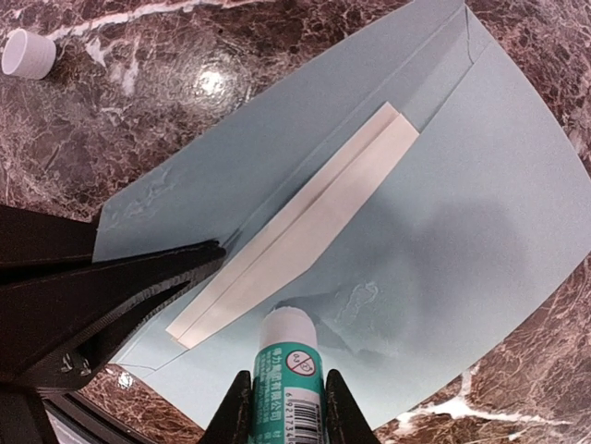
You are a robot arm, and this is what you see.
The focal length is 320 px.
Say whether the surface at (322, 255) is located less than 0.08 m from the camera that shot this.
nope

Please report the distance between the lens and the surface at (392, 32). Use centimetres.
around 10 cm

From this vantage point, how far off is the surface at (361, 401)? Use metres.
around 0.13 m

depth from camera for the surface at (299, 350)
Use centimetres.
around 9 cm

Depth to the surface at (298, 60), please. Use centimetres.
around 11 cm

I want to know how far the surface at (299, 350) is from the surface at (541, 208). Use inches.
around 4 in

